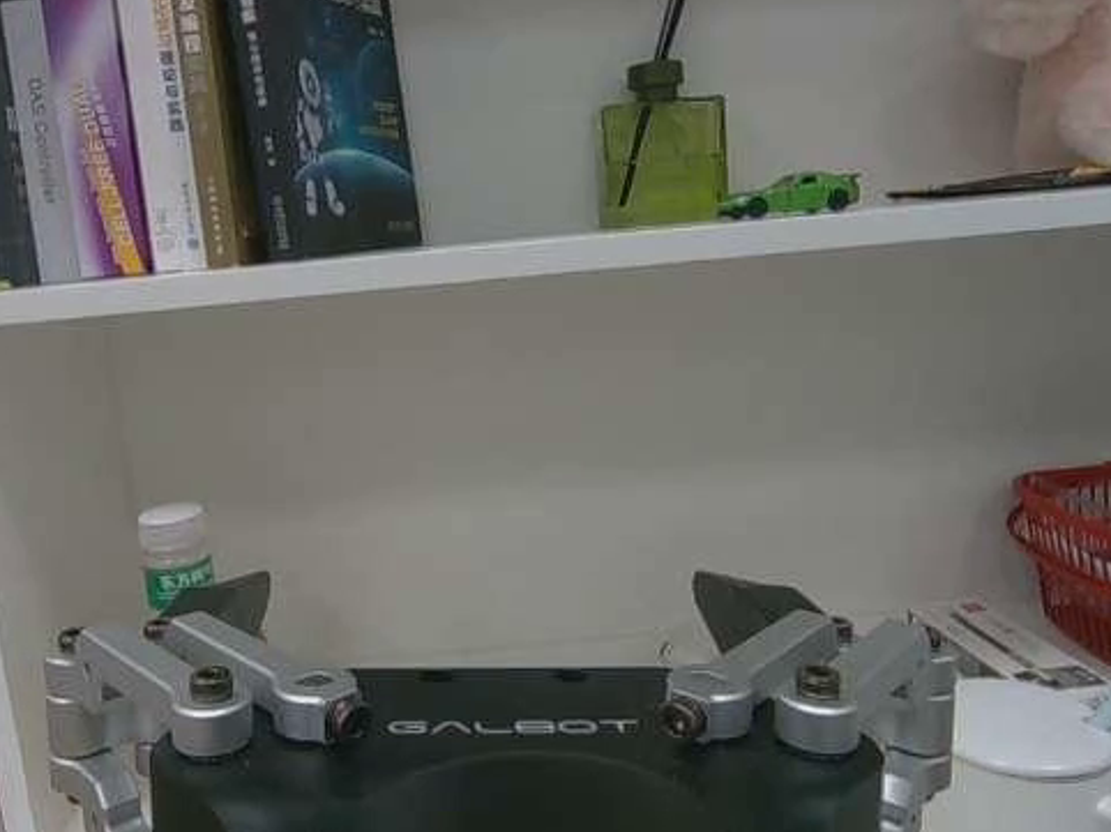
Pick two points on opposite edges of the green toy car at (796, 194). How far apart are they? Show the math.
Real span ≈ 7.1 cm
Endpoints: (723, 203), (858, 188)
Span in pixels = sqrt((858 - 723)^2 + (203 - 188)^2) = 136 px
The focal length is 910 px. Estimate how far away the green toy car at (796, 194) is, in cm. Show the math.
Distance from the camera = focal length * real span / span in pixels = 910 * 7.1 / 136 = 47.5 cm
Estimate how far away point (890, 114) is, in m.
0.69
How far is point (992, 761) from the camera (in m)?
0.41
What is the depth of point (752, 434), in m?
0.73
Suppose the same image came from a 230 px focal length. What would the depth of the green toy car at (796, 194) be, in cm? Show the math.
Distance from the camera = focal length * real span / span in pixels = 230 * 7.1 / 136 = 12.0 cm
